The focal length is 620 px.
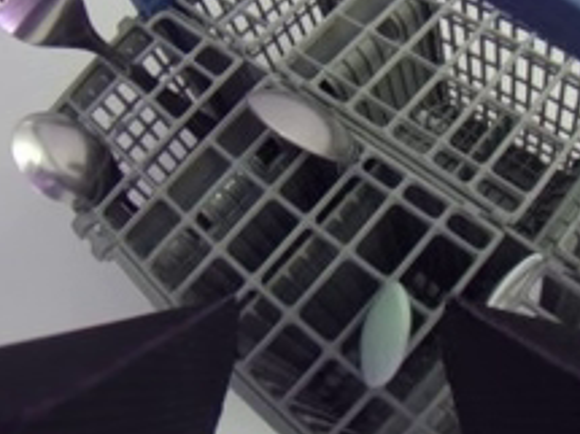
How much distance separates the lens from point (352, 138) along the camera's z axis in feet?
0.525

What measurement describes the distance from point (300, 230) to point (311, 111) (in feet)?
0.106

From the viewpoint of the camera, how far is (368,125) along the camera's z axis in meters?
0.165

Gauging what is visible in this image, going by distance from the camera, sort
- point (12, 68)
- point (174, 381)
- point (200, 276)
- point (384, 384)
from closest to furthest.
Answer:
1. point (174, 381)
2. point (384, 384)
3. point (200, 276)
4. point (12, 68)

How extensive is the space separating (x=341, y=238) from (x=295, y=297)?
0.020m

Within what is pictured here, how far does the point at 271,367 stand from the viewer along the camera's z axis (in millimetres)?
153

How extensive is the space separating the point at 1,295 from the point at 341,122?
0.267m

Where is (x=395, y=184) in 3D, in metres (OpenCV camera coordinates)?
(0.028, -0.009, 0.165)

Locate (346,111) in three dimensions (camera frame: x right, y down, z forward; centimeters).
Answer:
(1.6, -2.9, 16.9)

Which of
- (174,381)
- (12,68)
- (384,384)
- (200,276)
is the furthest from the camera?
(12,68)

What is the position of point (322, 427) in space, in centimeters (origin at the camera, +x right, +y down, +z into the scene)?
(0.7, 5.1, 14.2)

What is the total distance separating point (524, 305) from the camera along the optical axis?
0.450 feet

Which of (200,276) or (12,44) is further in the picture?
(12,44)

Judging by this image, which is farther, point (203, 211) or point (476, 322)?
point (203, 211)

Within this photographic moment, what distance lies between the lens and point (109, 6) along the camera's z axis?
41.8 cm

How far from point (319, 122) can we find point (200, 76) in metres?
0.066

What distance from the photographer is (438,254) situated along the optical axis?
152 millimetres

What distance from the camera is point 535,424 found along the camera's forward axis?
0.081 m

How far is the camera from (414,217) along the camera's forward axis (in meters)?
0.154

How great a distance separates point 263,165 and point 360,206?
3.2cm

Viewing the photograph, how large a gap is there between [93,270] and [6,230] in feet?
0.261

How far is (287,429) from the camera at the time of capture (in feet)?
0.467
